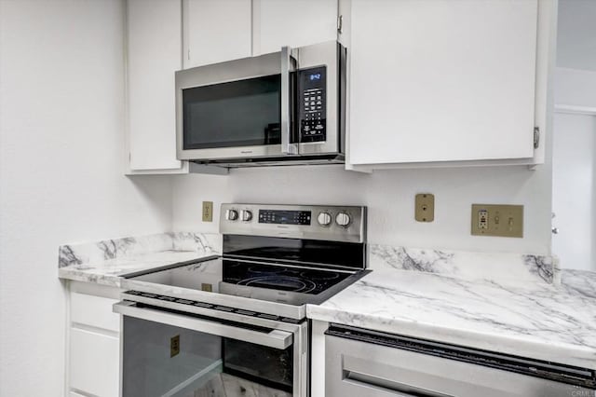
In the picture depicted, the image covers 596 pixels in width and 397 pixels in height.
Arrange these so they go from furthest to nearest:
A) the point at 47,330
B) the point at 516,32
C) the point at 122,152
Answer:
1. the point at 122,152
2. the point at 47,330
3. the point at 516,32

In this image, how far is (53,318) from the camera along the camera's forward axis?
57.2 inches

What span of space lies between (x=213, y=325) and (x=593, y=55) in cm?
368

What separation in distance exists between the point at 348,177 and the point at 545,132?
74cm

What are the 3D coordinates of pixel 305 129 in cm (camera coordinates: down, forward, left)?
(-25, 126, -3)

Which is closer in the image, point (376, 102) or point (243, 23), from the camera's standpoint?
point (376, 102)

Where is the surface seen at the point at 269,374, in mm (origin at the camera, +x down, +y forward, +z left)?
(521, 1040, 84)

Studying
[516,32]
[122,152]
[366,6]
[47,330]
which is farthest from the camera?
[122,152]

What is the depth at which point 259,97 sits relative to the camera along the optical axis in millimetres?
1337

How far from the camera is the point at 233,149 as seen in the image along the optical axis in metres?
1.39

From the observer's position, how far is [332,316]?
958mm

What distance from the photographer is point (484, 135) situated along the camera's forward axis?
1055mm

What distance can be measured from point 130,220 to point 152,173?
281 millimetres

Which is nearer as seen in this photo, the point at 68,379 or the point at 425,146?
the point at 425,146

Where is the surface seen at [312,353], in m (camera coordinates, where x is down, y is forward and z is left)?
(0.45, 1.01, -0.04)

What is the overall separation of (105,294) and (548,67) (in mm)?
1786

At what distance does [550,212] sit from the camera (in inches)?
48.9

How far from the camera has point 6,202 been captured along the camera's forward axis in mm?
1295

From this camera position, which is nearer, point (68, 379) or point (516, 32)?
point (516, 32)

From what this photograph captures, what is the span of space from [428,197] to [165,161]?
1172 millimetres

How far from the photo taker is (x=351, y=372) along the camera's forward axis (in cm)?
95

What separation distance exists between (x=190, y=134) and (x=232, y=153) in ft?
0.79

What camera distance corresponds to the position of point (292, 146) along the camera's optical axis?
126cm
